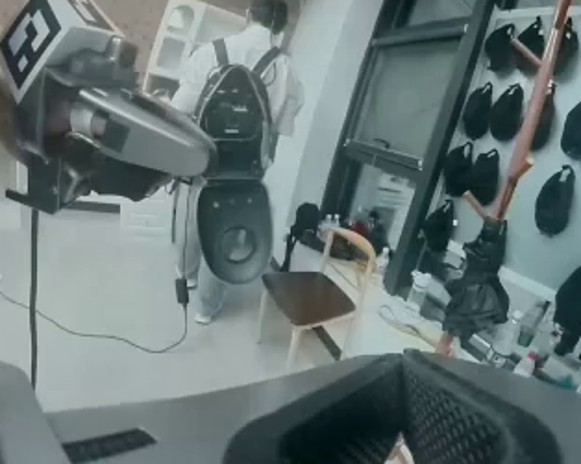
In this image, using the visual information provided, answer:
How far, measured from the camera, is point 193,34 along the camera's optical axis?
2.102 meters

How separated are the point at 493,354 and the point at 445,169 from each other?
0.883 meters

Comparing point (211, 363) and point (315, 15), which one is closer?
point (211, 363)

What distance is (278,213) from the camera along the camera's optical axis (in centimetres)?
230.6

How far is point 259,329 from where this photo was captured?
5.186 ft

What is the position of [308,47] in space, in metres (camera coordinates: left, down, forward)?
(-0.048, -1.519, 2.119)

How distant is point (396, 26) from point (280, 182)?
4.951 feet

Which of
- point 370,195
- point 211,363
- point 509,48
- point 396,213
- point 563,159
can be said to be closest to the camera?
point 563,159

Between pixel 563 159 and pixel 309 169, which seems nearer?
pixel 563 159

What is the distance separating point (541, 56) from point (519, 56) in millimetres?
118

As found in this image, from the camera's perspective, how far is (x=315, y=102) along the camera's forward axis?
186.7 centimetres

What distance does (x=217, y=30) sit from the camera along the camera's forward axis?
7.170 ft

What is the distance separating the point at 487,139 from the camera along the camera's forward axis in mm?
999

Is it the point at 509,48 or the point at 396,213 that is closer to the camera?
the point at 509,48

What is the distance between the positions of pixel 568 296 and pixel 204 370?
5.154 ft

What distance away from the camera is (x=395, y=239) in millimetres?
1759

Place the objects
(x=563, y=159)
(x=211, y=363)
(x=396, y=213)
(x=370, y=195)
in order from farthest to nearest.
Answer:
(x=370, y=195) → (x=396, y=213) → (x=211, y=363) → (x=563, y=159)

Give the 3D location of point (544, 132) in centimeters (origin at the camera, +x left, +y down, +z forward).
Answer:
(-93.3, -39.2, 72.4)

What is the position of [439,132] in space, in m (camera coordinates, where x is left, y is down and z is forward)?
(-0.674, -0.482, 1.140)

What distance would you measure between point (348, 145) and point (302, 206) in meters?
0.547

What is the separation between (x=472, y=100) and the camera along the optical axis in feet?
3.237

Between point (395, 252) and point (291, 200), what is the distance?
936mm

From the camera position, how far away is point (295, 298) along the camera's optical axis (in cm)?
124.8
